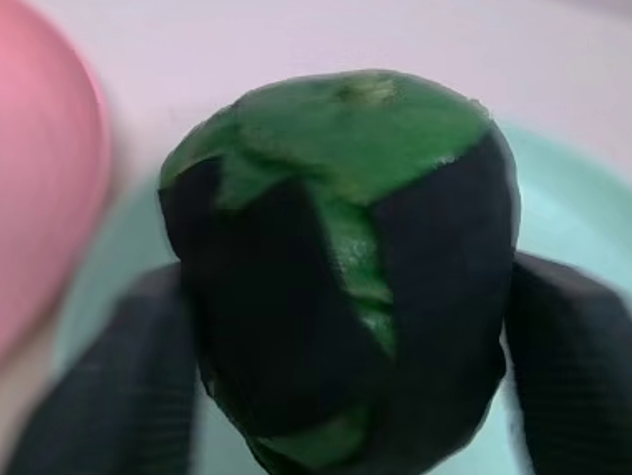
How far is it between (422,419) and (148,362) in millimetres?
35

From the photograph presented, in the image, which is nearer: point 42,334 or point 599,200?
point 42,334

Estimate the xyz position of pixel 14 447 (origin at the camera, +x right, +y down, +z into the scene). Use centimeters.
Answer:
(-3.0, 2.1, 6.4)

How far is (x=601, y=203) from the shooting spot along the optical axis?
0.233 meters

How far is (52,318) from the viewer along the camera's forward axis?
168mm

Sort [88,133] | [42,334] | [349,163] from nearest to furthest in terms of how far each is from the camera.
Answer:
1. [349,163]
2. [42,334]
3. [88,133]

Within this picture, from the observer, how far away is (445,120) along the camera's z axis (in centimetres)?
8.6

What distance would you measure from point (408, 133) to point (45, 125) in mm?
159

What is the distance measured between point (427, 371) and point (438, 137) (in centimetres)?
2.9

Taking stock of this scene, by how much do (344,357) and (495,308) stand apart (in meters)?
0.022

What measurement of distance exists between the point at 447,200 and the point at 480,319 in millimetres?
16

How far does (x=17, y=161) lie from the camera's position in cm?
19.7

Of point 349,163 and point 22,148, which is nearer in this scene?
point 349,163

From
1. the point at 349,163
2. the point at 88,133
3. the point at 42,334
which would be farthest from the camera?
the point at 88,133

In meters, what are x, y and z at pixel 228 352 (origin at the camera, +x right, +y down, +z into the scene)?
(-0.011, 0.015, 0.084)

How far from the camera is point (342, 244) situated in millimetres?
73

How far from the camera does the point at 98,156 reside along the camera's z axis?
19.6 centimetres

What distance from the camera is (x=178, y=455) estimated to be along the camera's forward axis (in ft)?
0.245

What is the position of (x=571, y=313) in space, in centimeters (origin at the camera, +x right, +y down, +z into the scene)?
(2.9, 0.9, 7.6)

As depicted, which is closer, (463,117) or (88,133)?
(463,117)

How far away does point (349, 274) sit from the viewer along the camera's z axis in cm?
7.3

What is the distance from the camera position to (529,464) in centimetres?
8.4
